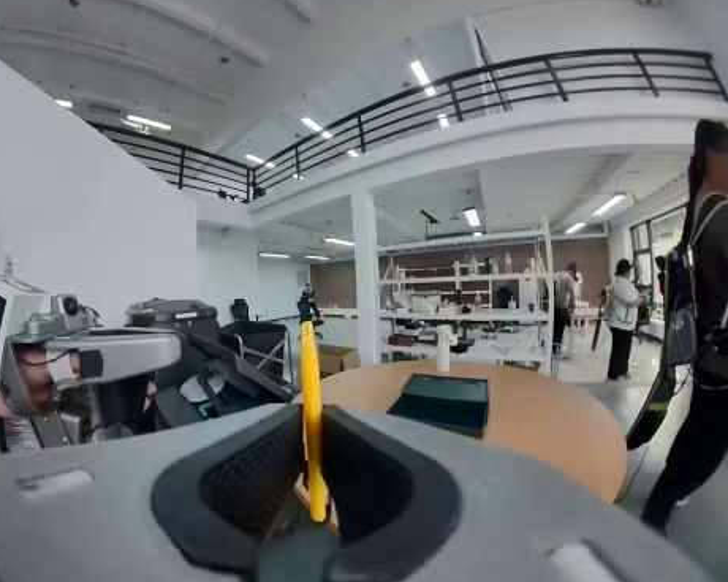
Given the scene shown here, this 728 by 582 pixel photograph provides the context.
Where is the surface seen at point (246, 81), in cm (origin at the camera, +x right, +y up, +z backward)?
(-239.1, 472.9, -380.7)

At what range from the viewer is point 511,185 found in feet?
10.845

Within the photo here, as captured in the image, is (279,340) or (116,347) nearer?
(116,347)

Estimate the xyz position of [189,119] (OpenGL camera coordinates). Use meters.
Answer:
(-4.392, 4.620, -4.345)

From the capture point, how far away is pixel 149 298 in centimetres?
137.0

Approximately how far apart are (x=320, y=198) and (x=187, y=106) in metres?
4.897

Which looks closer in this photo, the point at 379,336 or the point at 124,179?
the point at 124,179

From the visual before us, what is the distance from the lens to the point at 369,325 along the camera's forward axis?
9.897 ft

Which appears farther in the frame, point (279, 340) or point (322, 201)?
point (322, 201)

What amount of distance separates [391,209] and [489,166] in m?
2.319

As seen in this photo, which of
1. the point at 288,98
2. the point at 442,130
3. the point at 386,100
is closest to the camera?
the point at 442,130

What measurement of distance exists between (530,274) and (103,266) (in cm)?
364.1

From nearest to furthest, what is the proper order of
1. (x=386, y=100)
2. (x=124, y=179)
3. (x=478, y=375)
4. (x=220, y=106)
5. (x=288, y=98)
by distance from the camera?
1. (x=478, y=375)
2. (x=124, y=179)
3. (x=386, y=100)
4. (x=288, y=98)
5. (x=220, y=106)

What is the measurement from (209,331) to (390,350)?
2211 millimetres

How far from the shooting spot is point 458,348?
2.723m

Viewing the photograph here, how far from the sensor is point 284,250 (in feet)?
19.201

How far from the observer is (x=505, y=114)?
6.586 ft

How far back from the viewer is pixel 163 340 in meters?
0.143

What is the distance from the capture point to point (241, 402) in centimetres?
76.3

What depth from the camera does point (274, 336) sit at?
1.780 meters

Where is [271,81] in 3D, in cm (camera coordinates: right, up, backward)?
(-168.9, 433.8, -366.1)

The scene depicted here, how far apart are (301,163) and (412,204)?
2122 mm

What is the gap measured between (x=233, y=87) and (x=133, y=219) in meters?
4.996
